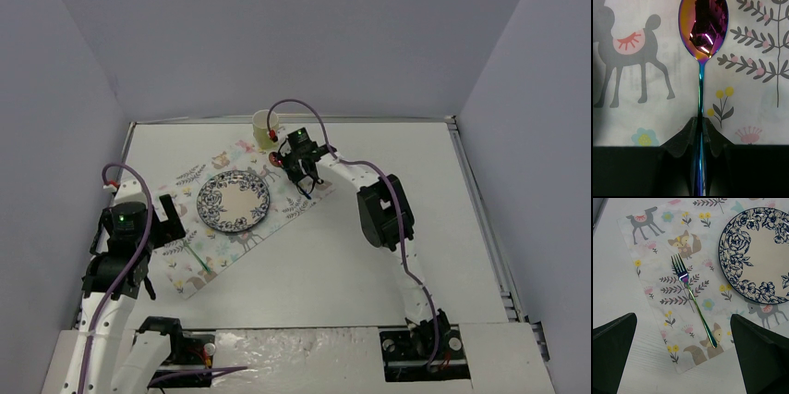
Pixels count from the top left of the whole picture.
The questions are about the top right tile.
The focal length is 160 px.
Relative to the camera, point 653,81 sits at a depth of 142 mm.
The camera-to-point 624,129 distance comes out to 151 mm.
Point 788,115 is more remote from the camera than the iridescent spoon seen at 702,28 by 21 mm.
